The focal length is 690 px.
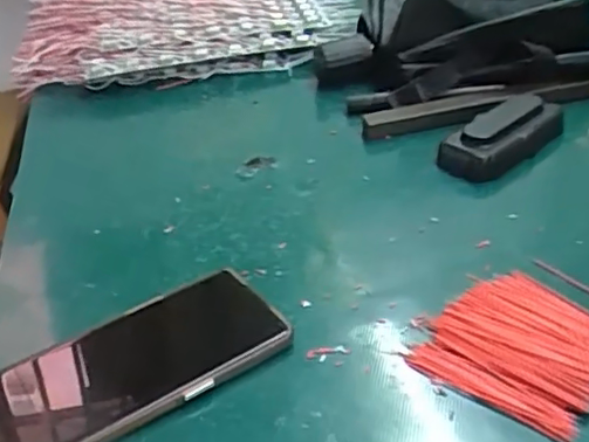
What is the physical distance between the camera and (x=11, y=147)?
1.053 meters

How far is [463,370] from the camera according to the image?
1.172 feet

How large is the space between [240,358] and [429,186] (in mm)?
208

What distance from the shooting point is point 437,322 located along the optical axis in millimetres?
382

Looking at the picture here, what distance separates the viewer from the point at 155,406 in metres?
0.341

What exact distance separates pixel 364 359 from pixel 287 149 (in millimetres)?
237

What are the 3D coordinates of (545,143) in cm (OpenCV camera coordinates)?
(18.6, -5.8, 52.7)

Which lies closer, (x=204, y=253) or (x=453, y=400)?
(x=453, y=400)

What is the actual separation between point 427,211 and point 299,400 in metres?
0.180

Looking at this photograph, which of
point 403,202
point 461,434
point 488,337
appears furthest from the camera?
point 403,202

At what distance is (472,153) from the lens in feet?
1.647

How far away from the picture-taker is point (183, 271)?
448 mm

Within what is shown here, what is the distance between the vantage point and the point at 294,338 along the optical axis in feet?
1.278

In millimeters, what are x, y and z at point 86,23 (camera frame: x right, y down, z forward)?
(-232, -220, 754)

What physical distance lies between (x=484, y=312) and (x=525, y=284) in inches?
1.39

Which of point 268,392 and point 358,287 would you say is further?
point 358,287

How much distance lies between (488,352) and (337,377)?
0.256ft

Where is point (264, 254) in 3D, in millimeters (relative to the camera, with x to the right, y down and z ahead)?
(-20, 22, 457)

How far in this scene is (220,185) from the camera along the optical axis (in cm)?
53.1

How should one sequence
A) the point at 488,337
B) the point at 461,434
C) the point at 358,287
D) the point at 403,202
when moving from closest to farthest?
1. the point at 461,434
2. the point at 488,337
3. the point at 358,287
4. the point at 403,202

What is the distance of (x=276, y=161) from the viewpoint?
55.0cm

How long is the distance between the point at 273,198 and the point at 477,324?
7.52 inches
